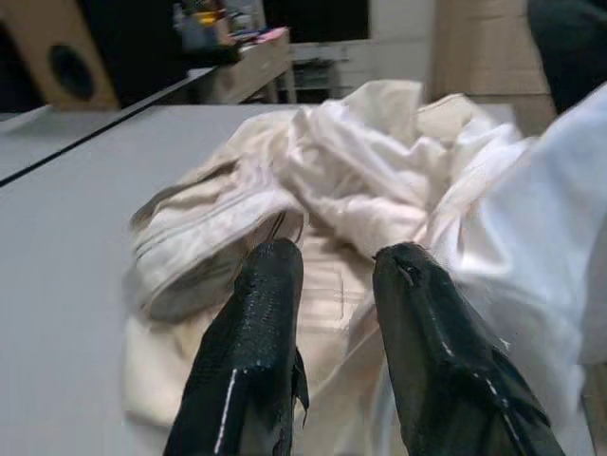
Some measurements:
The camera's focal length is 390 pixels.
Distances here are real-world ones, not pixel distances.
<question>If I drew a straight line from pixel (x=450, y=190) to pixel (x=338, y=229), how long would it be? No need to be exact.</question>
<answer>~5 inches</answer>
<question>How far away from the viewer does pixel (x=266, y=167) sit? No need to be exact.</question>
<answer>Roughly 12 inches from the viewpoint.</answer>
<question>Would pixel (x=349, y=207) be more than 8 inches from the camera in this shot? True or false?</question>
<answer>True.</answer>
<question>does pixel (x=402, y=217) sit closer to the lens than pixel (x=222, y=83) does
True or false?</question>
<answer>True.</answer>
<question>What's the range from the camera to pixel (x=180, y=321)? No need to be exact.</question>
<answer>Maybe 11 inches.</answer>
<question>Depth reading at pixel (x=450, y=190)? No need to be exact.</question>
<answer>8 inches from the camera.</answer>
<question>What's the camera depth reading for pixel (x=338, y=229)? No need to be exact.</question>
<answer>It's 12 inches away.</answer>
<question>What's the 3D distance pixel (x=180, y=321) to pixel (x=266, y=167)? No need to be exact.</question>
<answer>Estimated: 5 inches.</answer>
